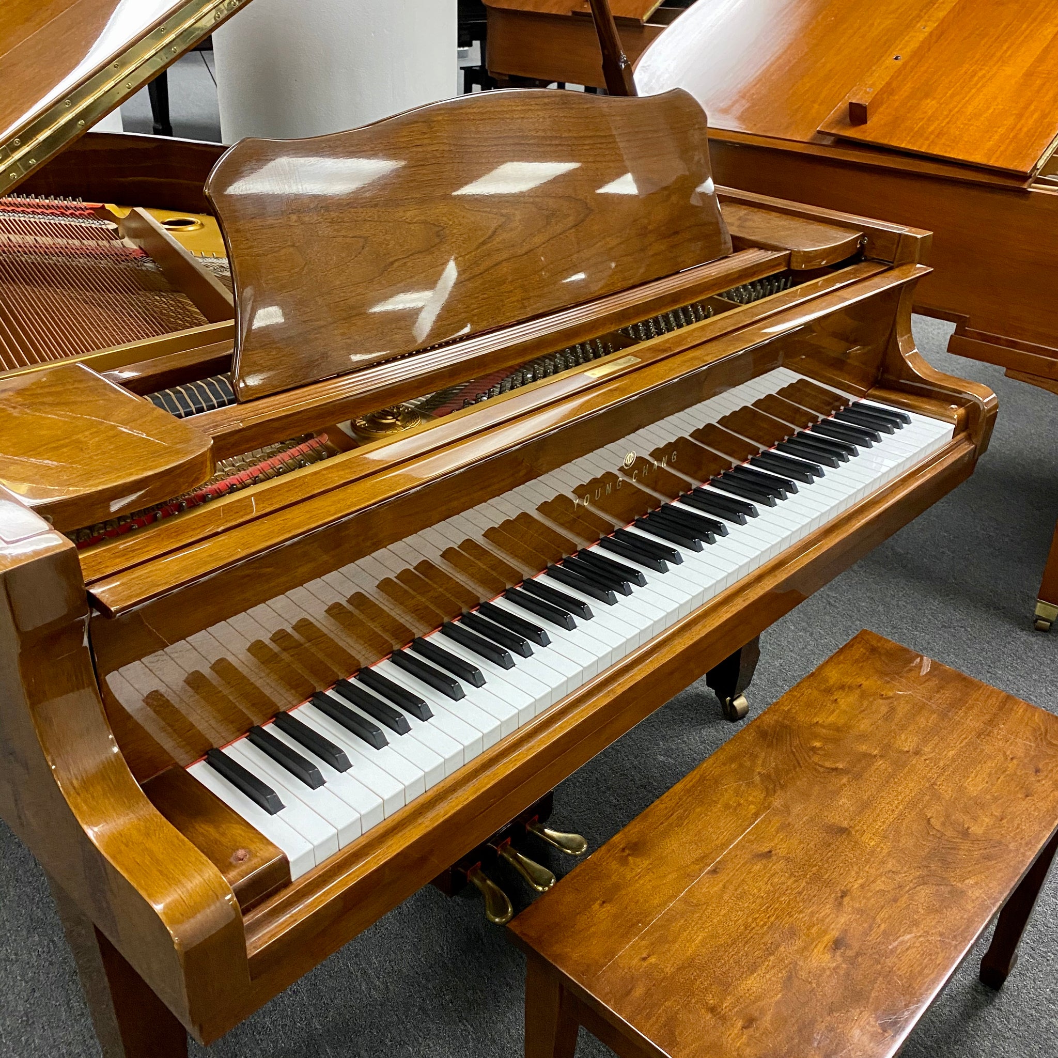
From where the camera sits, does the white piano key @ (258, 819) lie nearer than the piano leg @ (735, 679)?
yes
Verify: pixel (398, 322) has smaller depth from the camera than the black piano key @ (245, 781).
no
What distance separates pixel (955, 829) from the camera?
1.57 meters
Please report the distance between the lens and pixel (836, 835).
1.56 meters
Estimate the real-world distance between the white piano key @ (258, 819) and the piano leg @ (735, 679).
1.09 meters
